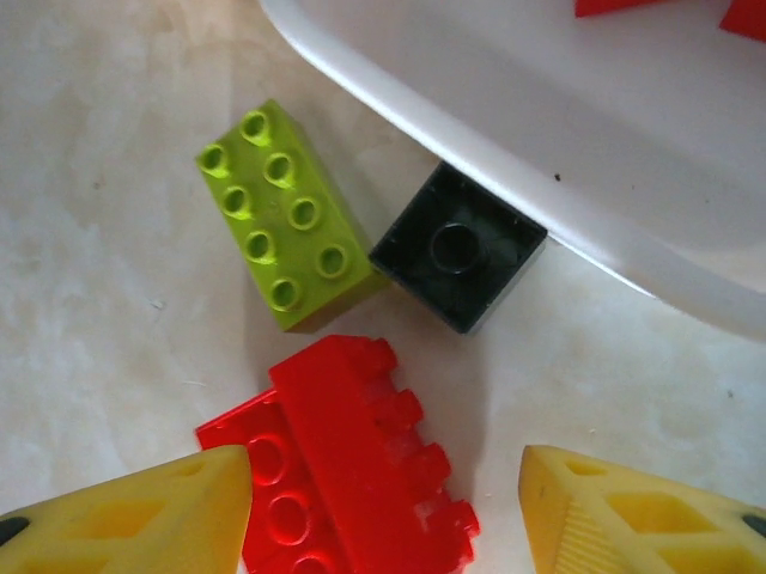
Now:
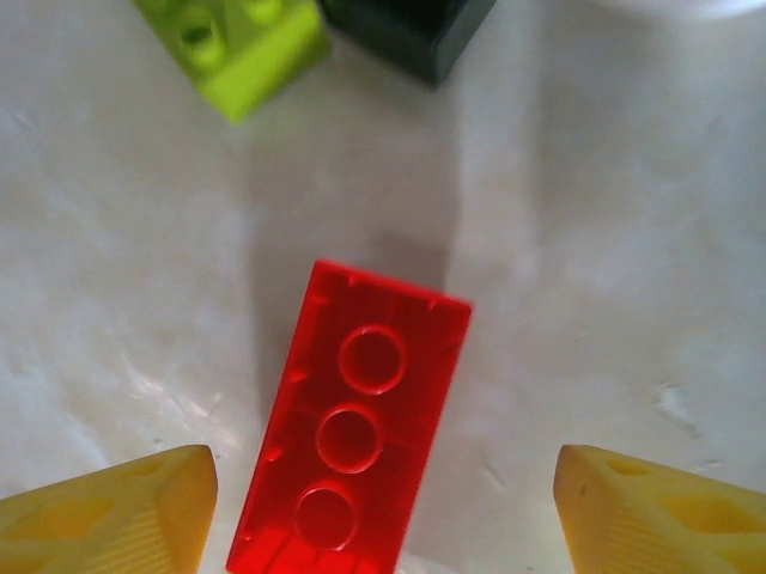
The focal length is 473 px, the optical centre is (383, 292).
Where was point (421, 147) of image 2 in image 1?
[454, 370]
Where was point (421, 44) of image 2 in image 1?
[449, 322]
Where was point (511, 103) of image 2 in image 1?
[534, 343]
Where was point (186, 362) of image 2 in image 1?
hidden
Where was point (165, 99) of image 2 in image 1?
[257, 296]
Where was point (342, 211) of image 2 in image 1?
hidden
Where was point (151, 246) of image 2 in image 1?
hidden
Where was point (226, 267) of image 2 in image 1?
hidden
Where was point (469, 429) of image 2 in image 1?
out of view
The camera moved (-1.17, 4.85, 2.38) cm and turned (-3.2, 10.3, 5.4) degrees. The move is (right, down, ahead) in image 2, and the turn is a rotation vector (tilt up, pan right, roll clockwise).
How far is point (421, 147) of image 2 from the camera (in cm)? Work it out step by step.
In image 1: (454, 370)
Lens distortion: small
Corrected for the turn = (454, 370) rotated by (3.2, -10.3, -5.4) degrees = (374, 339)
Disparity in y = 339 − 147 = 192 px
Pixels from centre = 339 − 292 = 47 px
Depth = (focal length × move down − pixels from centre × move ahead) / disparity = (473 × 4.85 − 47 × 2.38) / 192 = (2294.05 − 111.86) / 192 = 2182.19 / 192 = 11.4 cm
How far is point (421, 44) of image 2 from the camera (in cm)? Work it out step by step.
In image 1: (449, 322)
Lens distortion: small
Corrected for the turn = (449, 322) rotated by (3.2, -10.3, -5.4) degrees = (365, 293)
Disparity in y = 293 − 44 = 249 px
Pixels from centre = 293 − 292 = 1 px
Depth = (focal length × move down − pixels from centre × move ahead) / disparity = (473 × 4.85 − 1 × 2.38) / 249 = (2294.05 − 2.38) / 249 = 2291.67 / 249 = 9.2 cm
